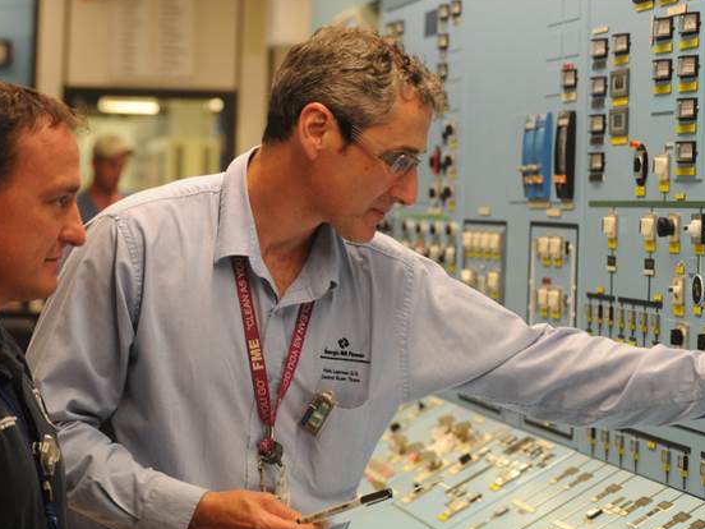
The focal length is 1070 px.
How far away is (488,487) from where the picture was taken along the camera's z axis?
3771 mm

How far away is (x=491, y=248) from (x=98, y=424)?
2.44m

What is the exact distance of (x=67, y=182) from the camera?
168 centimetres

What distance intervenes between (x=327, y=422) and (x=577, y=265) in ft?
5.67

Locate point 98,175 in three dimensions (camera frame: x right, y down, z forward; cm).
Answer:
(-155, -54, 656)

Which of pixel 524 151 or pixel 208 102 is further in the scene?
pixel 208 102

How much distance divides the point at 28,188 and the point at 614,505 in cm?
232

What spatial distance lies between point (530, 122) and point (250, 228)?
203 cm

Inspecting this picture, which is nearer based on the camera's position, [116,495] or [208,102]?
[116,495]

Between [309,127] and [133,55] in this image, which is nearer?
[309,127]

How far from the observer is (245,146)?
830 centimetres

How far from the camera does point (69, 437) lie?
206 centimetres

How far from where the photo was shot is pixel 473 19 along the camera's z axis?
441cm

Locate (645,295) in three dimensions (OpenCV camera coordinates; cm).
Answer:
(93, 10, 340)

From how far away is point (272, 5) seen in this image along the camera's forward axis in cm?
702

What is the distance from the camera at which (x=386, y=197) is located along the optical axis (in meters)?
2.25

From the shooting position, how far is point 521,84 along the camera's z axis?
409cm

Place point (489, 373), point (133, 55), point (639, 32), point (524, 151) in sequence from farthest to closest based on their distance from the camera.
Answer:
1. point (133, 55)
2. point (524, 151)
3. point (639, 32)
4. point (489, 373)

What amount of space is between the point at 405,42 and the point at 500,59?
0.89 meters

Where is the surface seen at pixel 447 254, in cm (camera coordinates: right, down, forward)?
(42, -4, 468)

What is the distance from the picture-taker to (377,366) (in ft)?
7.75

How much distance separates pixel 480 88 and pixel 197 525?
9.17 ft

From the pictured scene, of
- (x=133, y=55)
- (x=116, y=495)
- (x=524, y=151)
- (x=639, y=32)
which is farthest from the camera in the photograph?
(x=133, y=55)
